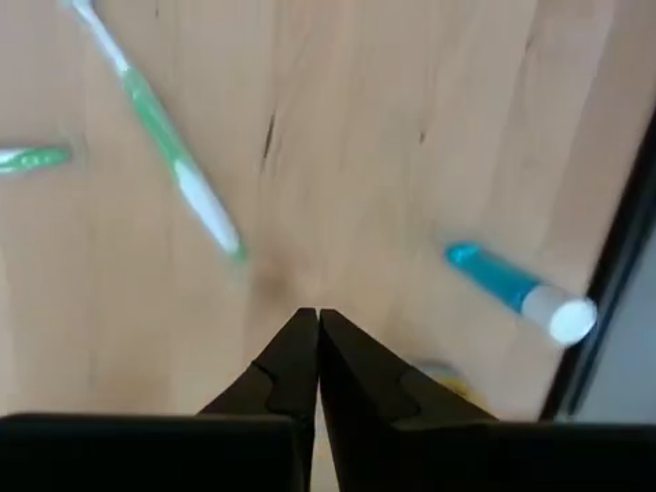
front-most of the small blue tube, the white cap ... The white cap
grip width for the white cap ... 0.019m
